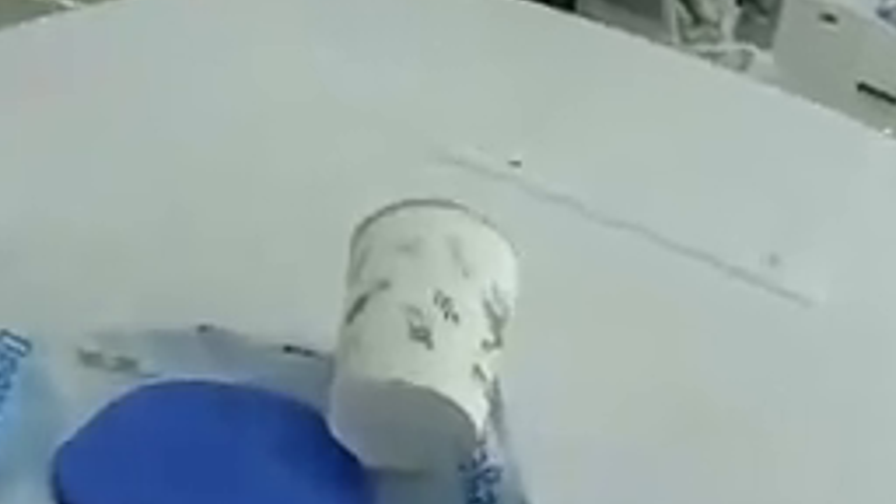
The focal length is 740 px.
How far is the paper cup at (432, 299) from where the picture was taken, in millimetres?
247 mm.

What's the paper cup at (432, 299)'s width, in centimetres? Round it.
6 cm.

